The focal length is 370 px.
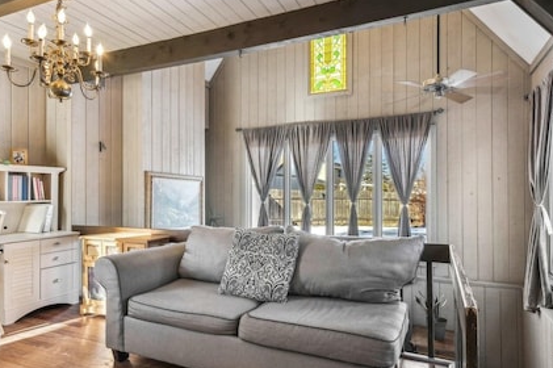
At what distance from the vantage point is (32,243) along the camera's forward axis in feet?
11.9

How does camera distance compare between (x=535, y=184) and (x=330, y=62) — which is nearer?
(x=535, y=184)

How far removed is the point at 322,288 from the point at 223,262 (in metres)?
0.82

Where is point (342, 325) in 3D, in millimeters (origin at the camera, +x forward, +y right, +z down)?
(1992, 354, 760)

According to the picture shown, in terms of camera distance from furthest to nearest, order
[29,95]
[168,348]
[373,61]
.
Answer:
[373,61] → [29,95] → [168,348]

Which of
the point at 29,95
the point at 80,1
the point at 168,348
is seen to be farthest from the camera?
the point at 29,95

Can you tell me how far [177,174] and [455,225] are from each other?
12.5 feet

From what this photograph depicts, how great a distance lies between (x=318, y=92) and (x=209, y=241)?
336 centimetres

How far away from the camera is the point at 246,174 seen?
616cm

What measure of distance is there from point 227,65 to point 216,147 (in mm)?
1405

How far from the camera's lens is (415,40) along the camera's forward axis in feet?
16.4

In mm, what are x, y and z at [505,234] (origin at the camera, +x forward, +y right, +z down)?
(4470, 2754, 610)

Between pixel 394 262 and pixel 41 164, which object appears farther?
pixel 41 164

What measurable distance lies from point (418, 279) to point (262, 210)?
97.6 inches

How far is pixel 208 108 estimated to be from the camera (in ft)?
21.2

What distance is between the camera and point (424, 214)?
4.96 m

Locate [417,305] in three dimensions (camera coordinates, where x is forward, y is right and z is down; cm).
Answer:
(484, 184, 159)

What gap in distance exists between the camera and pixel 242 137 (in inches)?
243

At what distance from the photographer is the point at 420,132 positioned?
16.0 feet

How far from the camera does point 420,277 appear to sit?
4.83 meters

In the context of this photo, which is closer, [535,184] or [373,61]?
[535,184]

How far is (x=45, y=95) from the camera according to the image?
4.48 m

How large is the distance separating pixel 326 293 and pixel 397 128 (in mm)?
3183
